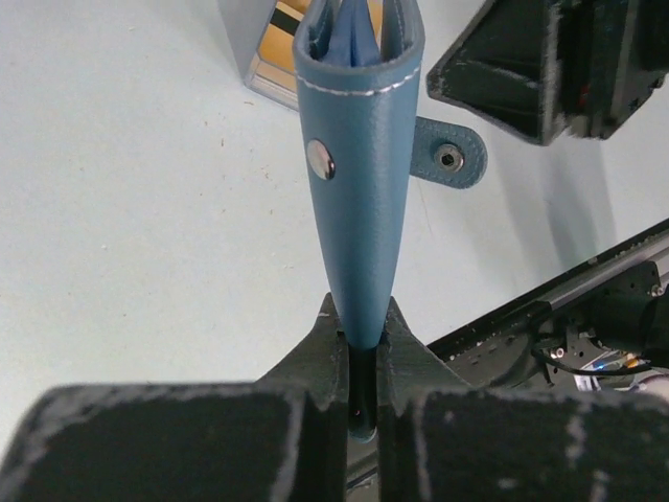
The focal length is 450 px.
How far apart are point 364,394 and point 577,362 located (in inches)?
17.53

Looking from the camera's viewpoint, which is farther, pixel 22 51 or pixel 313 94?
pixel 22 51

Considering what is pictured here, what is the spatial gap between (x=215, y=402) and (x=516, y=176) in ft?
1.507

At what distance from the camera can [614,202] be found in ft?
1.611

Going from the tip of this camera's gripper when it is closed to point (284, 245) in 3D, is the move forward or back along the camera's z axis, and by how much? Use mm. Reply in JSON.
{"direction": "forward", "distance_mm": 213}

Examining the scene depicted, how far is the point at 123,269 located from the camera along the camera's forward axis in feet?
1.062

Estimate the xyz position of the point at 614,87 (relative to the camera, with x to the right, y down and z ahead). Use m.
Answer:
(0.097, -0.057, 0.147)

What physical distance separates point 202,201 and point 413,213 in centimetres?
17.9

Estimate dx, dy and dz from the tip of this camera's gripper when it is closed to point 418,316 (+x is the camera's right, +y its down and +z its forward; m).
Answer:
(0.066, 0.040, 0.255)

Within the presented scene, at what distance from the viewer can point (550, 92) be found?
6.54 inches

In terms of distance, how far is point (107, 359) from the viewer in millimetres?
321

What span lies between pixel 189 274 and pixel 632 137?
20.03 inches

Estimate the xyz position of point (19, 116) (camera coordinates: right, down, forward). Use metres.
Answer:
(-0.200, -0.086, 0.302)

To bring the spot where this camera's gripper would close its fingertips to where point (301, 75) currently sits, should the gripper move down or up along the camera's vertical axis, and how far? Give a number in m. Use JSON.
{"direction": "up", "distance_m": 0.044}

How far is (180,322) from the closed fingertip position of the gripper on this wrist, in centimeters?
22.6

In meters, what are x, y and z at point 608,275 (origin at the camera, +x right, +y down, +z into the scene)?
(0.308, 0.028, 0.478)

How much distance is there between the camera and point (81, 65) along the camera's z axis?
1.026ft

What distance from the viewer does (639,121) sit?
1.653 feet

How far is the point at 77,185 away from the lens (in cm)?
31.4

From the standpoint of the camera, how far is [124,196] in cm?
32.3

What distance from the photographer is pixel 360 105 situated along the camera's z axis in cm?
6.2

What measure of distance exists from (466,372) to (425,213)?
6.19 inches

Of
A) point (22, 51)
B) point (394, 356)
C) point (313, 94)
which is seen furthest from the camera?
point (22, 51)

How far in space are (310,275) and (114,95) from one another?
189 millimetres

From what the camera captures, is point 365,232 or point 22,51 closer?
point 365,232

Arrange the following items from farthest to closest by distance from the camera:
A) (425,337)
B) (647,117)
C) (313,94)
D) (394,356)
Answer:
(647,117) > (425,337) > (394,356) > (313,94)
